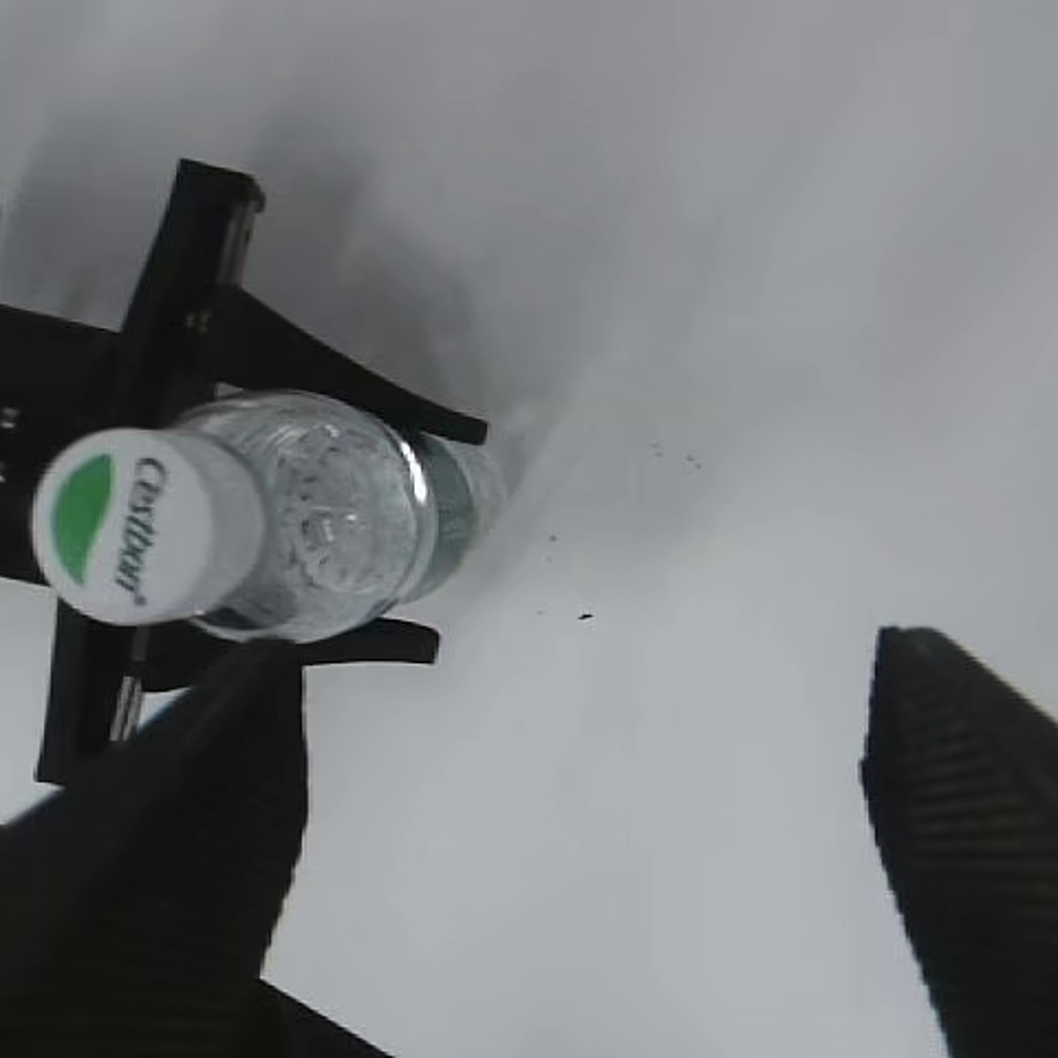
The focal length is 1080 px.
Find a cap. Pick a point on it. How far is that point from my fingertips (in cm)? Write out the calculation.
Where the fingertips would meet: pixel (589, 715), depth ≈ 12.1 cm
Cap: pixel (139, 525), depth ≈ 16.8 cm
Forward = object depth - fingertip depth = 16.8 - 12.1 = 4.7 cm
Right of the fingertips ≈ -7.0 cm
Down from the fingertips ≈ -2.0 cm
Distance = sqrt(forward^2 + right^2 + down^2) = sqrt(4.7^2 + (-7.0)^2 + (-2.0)^2) = 8.7 cm
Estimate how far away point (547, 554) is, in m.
0.341
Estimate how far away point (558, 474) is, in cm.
33.9
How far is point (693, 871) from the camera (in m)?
0.345
